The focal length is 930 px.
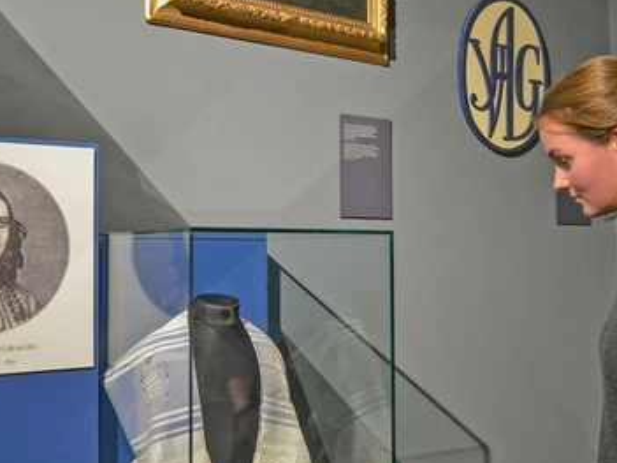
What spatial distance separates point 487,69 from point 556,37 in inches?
17.3

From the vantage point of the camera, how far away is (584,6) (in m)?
3.48

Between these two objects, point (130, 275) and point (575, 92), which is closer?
point (575, 92)

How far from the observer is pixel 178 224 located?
87.6 inches

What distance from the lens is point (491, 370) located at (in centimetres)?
301

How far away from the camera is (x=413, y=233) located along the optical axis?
2817 millimetres

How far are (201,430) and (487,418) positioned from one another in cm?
160

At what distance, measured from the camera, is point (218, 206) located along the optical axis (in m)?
2.35

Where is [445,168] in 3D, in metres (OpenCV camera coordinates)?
(0.43, -0.20, 2.92)

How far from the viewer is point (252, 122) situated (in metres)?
2.44

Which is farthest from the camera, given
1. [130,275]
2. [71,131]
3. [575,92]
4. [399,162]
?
[399,162]

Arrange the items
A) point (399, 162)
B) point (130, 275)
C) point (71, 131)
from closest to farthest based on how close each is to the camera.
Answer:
point (130, 275), point (71, 131), point (399, 162)

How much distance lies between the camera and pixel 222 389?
171 centimetres

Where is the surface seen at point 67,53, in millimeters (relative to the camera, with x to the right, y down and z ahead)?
(-535, -393, 2112)

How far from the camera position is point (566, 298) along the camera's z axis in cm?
330

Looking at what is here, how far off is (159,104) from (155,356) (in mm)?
821

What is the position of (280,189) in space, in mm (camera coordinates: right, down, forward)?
(-74, -111, 2478)

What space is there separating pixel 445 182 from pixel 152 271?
58.1 inches

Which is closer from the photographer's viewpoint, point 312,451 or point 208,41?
point 312,451

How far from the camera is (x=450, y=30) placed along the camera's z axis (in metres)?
2.97

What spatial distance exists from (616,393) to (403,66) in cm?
163

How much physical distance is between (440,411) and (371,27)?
1.17 meters

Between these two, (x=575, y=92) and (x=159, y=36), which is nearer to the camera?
(x=575, y=92)
